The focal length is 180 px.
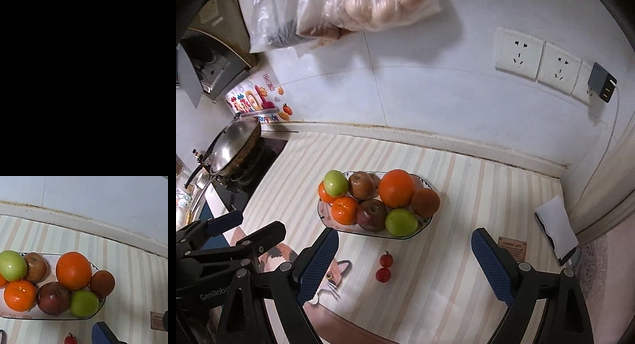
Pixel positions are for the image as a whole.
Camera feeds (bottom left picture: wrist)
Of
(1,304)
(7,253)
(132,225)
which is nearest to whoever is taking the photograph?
(7,253)

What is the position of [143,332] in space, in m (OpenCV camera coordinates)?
(0.161, 0.173, 0.410)

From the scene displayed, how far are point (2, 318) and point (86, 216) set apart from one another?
352mm

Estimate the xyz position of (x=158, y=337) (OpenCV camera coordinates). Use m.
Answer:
(0.215, 0.193, 0.416)

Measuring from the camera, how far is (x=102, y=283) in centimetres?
36.2

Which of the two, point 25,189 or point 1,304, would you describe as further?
point 25,189

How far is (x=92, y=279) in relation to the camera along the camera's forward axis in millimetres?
372

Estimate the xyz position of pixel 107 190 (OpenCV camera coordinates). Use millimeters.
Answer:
(69, -176, 431)

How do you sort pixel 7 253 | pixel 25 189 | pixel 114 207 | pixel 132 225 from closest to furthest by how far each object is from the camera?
pixel 7 253, pixel 25 189, pixel 114 207, pixel 132 225

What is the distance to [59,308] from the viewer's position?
322 millimetres

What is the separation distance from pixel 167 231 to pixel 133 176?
21.7 centimetres

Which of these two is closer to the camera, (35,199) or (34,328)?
(34,328)

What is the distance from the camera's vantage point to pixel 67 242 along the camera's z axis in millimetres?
491

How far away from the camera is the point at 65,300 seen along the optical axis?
32.7cm

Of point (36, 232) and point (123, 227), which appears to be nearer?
point (36, 232)

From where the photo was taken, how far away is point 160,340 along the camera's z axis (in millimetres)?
413

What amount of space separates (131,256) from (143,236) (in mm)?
80

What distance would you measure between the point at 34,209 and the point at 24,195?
0.166 ft

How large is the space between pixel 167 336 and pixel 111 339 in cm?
43.0

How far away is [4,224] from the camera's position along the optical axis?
0.47 meters

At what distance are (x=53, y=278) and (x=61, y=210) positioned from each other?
0.666 feet

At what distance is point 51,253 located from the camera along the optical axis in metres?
0.45

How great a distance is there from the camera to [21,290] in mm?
312
